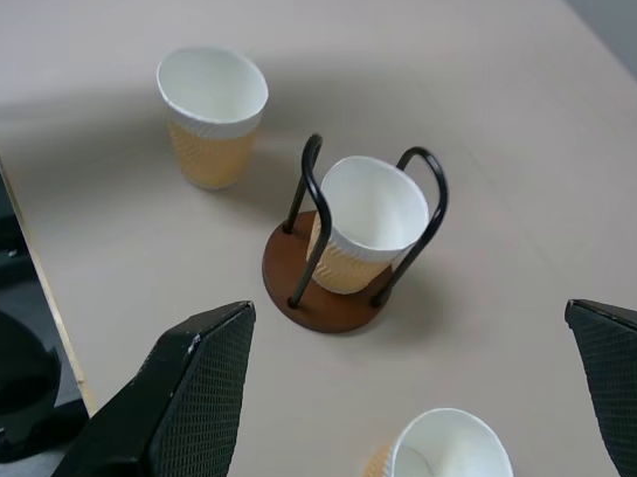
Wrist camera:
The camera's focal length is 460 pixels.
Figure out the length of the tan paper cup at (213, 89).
98 mm.
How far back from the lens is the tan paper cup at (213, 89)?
341 mm.
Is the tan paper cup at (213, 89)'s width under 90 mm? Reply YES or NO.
YES.
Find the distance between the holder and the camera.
347 mm.
